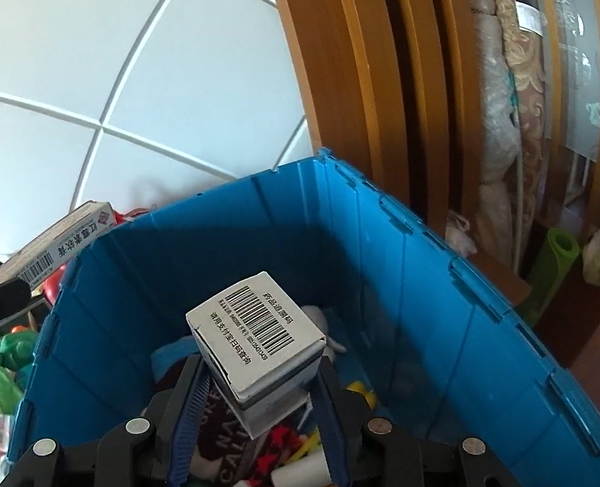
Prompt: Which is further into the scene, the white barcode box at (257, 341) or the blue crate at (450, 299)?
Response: blue crate

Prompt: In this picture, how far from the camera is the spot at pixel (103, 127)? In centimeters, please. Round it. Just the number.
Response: 57

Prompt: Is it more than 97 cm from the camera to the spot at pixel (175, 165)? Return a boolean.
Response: False

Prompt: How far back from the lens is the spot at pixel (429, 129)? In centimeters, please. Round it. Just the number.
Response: 71

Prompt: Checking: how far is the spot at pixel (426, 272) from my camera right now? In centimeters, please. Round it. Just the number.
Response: 27

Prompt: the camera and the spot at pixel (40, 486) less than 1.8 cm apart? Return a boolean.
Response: False

